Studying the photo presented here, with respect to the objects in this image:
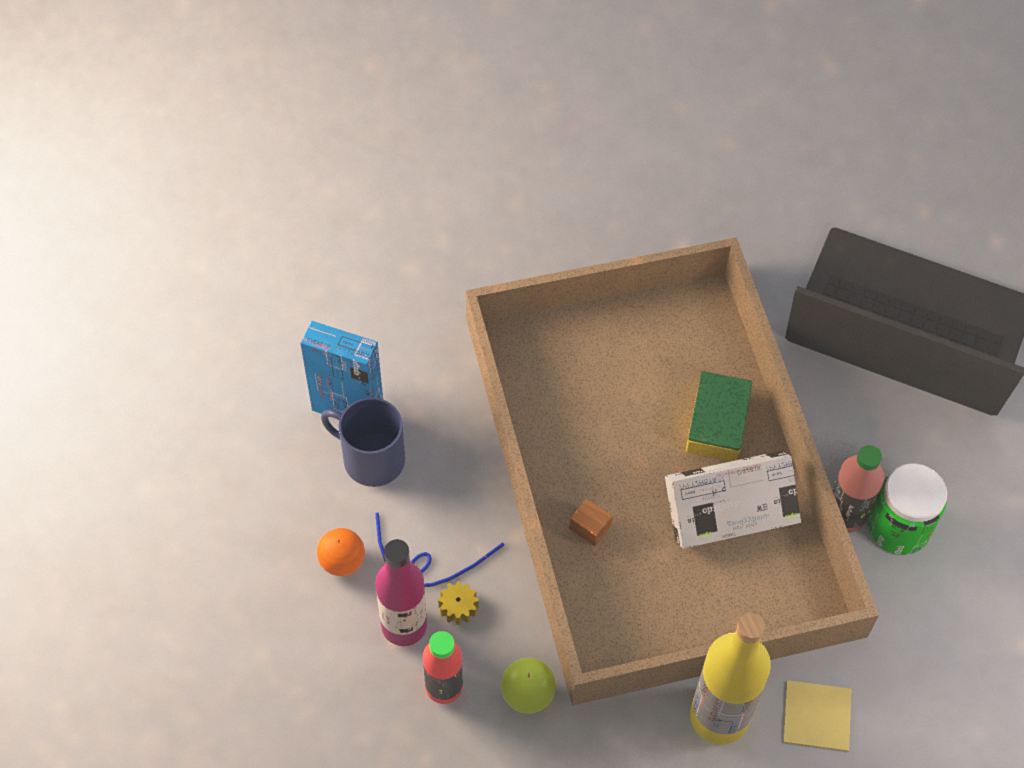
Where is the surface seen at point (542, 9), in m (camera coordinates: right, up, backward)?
(0.049, 0.606, -2.798)

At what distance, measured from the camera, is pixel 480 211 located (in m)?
2.595

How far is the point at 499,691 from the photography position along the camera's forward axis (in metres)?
2.215

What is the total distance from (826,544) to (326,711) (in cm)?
69.6

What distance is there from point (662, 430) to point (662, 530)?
0.504ft

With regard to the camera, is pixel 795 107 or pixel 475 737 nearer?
pixel 475 737

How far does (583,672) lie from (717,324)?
56.9 cm

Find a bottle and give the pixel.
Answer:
(731, 683)

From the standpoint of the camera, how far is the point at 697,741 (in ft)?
7.172

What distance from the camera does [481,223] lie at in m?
2.584

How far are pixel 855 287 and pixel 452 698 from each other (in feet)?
2.801

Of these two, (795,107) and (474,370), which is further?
(795,107)

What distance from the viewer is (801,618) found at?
7.444ft

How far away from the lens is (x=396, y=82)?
2.717 meters

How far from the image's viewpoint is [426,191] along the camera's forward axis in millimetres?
2612

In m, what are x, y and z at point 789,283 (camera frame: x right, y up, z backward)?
(0.407, 0.147, -2.538)

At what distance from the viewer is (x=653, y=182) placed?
2.627 meters

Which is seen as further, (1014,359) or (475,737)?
(1014,359)
